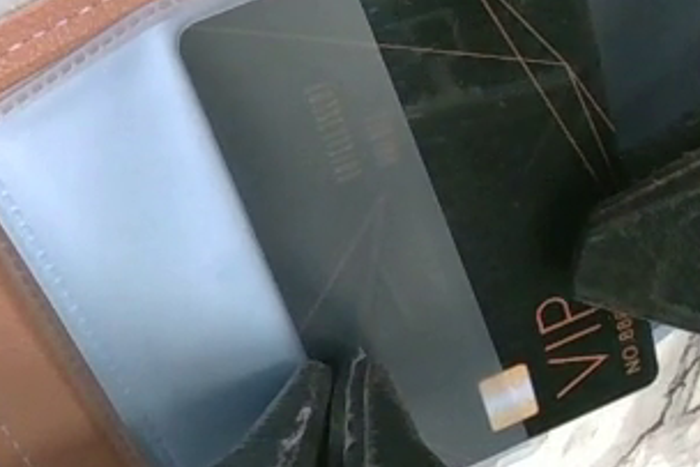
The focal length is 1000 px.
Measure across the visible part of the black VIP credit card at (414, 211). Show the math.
Real span ~ 5.4 cm
Endpoints: (273, 267), (613, 133)
Span in the image = sqrt((613 - 273)**2 + (267 - 133)**2) = 365 px
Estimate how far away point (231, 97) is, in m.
0.127
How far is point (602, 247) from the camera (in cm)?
13.9
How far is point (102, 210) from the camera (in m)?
0.123
